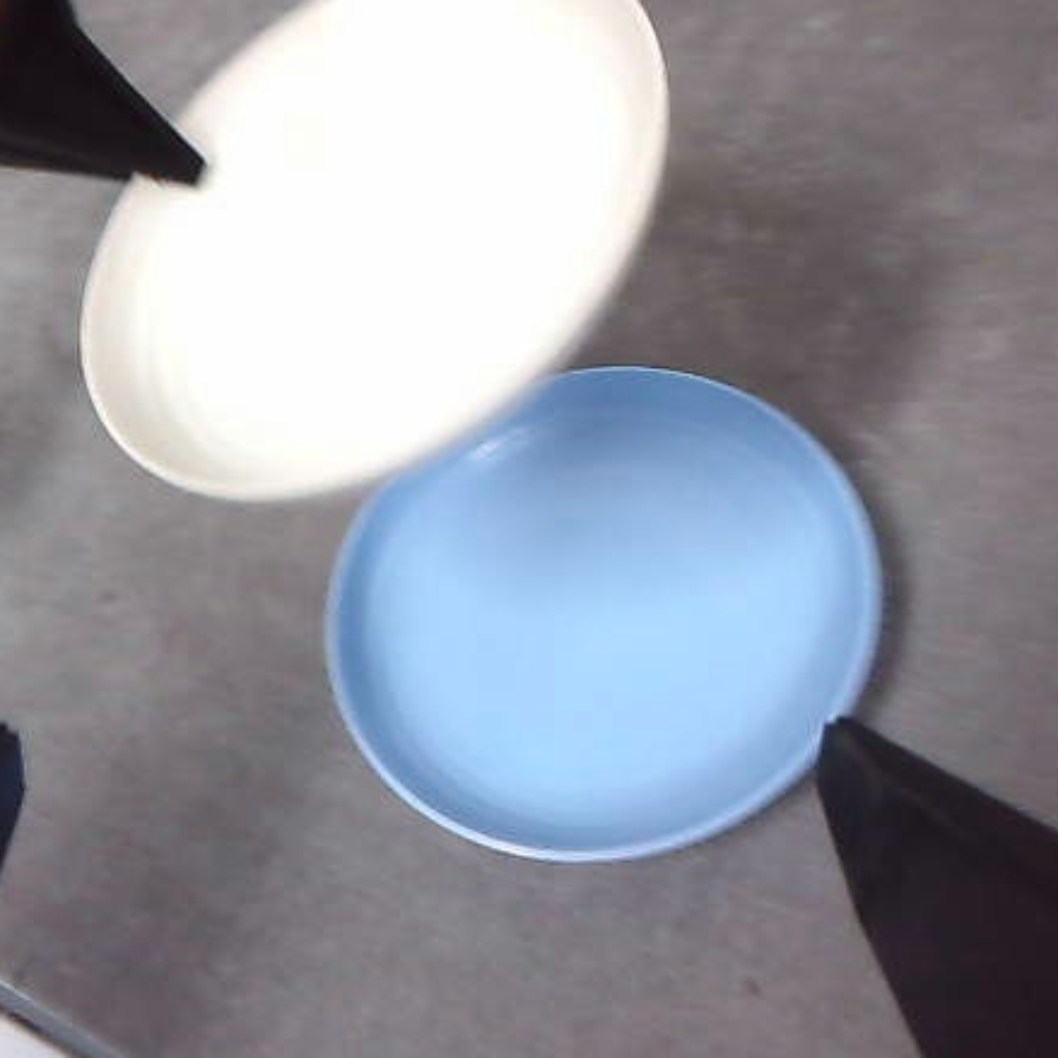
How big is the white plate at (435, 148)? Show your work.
True span ≈ 20.4 cm
Edge pixels: (115, 439), (640, 7)
Apparent span = sqrt((640 - 115)^2 + (439 - 7)^2) = 680 px
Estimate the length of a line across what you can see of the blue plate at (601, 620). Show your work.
True span ≈ 19.9 cm
Edge pixels: (379, 771), (841, 475)
Apparent span = sqrt((841 - 379)^2 + (771 - 475)^2) = 549 px
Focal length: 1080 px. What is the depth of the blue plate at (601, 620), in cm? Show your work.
Distance from the camera = focal length * true span / apparent span = 1080 * 19.9 / 549 = 39.1 cm
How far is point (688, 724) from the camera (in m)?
0.385
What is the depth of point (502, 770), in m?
0.395
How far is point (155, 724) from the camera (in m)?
0.454
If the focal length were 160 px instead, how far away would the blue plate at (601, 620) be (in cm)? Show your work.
Distance from the camera = focal length * true span / apparent span = 160 * 19.9 / 549 = 5.8 cm
